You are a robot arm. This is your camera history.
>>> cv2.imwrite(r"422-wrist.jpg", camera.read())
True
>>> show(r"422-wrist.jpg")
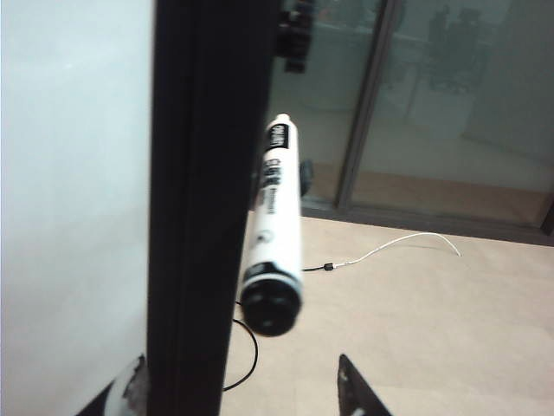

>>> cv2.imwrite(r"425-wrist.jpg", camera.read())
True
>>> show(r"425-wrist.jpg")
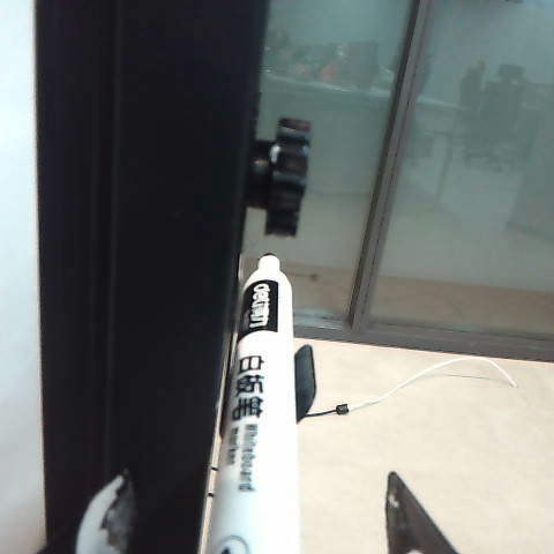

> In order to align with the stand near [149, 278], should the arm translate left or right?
left
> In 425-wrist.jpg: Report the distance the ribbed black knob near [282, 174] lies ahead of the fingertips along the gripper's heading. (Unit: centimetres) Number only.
2.3
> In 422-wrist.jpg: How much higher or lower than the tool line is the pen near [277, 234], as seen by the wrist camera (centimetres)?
2.3 up
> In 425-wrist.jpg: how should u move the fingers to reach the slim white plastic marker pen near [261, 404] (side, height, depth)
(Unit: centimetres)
0.1 to the left, 0.7 up, 1.1 forward
